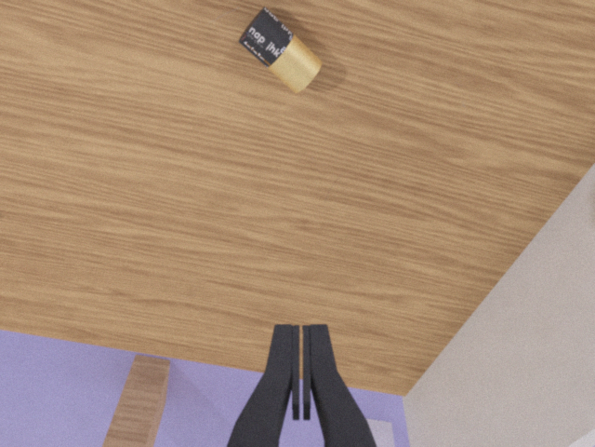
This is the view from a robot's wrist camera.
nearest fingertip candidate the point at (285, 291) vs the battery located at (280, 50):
The battery located at (280, 50).
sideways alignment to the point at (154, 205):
16 centimeters left.
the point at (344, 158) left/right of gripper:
Right.
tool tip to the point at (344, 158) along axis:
29 centimeters.
